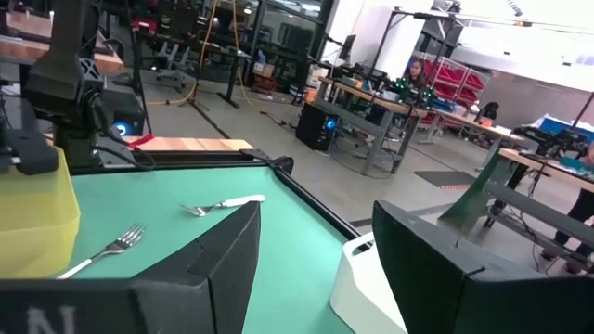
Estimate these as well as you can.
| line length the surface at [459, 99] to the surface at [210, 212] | 18 ft |
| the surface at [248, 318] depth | 1 ft |
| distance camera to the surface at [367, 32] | 14 ft |
